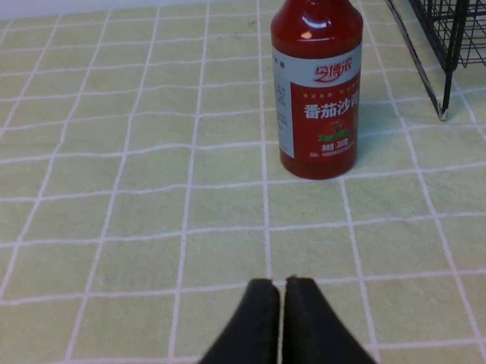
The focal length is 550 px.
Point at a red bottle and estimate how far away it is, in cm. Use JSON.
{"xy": [317, 21], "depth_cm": 29.0}
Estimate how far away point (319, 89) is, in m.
0.309
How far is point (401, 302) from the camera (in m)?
0.280
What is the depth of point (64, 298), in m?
0.294
